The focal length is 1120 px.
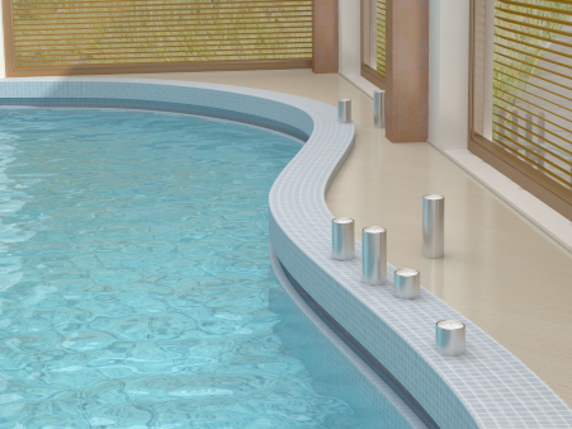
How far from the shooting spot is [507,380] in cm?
432

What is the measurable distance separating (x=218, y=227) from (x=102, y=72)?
722 centimetres

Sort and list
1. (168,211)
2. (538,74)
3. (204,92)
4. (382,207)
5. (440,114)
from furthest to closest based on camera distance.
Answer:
(538,74)
(204,92)
(440,114)
(168,211)
(382,207)

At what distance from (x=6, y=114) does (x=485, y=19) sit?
636cm

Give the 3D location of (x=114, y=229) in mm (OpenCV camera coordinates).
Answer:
(-1188, 105, 7784)

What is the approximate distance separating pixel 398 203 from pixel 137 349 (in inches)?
97.1

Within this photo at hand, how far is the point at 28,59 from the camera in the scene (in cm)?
2421

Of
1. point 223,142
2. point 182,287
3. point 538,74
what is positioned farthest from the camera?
point 538,74

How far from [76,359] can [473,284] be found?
197cm

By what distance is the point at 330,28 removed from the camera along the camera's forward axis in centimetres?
1419

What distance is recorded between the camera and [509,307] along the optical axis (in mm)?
5374

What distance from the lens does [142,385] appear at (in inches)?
200

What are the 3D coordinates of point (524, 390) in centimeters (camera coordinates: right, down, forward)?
(84, 62, 422)

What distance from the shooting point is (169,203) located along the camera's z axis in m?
8.52

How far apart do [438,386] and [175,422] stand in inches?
43.1

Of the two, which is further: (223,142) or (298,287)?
(223,142)

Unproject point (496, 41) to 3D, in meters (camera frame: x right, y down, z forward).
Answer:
(3.36, -2.79, 18.46)

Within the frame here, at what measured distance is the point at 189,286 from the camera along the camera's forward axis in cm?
652

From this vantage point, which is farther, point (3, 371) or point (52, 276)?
point (52, 276)

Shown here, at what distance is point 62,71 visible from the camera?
1444 cm

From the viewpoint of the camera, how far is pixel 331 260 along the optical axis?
5819 millimetres

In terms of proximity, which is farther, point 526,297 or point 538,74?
point 538,74

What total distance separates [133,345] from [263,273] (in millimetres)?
1375
